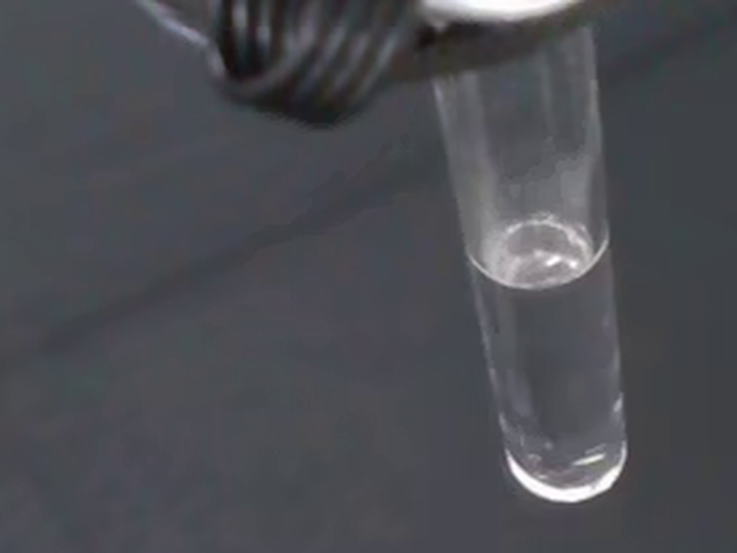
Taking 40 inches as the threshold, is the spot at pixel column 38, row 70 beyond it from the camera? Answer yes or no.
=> no
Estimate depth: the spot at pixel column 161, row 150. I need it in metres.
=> The spot at pixel column 161, row 150 sits about 0.602 metres away.
